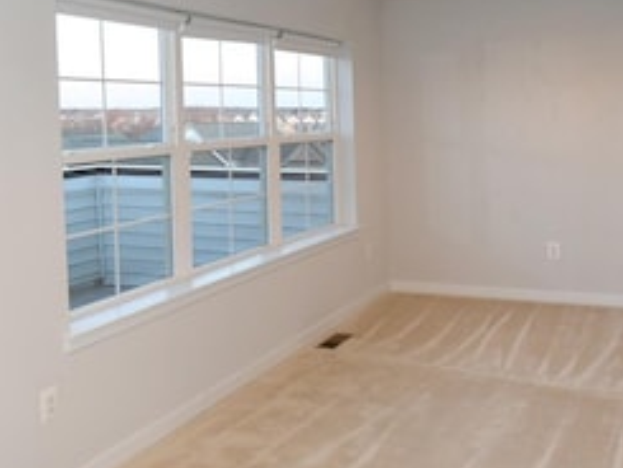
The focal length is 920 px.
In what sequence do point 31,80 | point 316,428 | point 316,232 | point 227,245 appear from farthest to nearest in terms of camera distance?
1. point 316,232
2. point 227,245
3. point 316,428
4. point 31,80

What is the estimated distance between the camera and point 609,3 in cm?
631

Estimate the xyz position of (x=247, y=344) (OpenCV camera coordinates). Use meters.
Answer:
(-0.33, 0.61, 5.05)

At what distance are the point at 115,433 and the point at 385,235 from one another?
3648mm

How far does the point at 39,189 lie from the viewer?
11.7 feet

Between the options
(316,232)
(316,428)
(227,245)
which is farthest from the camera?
(316,232)

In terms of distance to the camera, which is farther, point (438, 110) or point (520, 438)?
point (438, 110)

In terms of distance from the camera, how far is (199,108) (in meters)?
4.86

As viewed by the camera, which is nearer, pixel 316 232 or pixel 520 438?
pixel 520 438

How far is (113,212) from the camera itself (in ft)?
13.9

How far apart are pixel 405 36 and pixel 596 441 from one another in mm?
3977

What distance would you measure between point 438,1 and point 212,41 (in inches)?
100

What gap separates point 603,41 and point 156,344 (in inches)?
156

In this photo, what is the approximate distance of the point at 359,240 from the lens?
6693 millimetres

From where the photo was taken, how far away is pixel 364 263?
6793 mm

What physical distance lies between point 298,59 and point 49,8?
267 centimetres

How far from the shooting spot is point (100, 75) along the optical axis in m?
4.12

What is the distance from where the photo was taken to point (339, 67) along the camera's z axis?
6583mm

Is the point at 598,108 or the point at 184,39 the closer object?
the point at 184,39

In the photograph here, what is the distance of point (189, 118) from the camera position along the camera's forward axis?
4760 mm

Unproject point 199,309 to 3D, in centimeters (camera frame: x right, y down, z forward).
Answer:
(-54, 37, 459)

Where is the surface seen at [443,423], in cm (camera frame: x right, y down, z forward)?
(63, 89, 423)

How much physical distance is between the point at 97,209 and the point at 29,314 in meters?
0.78
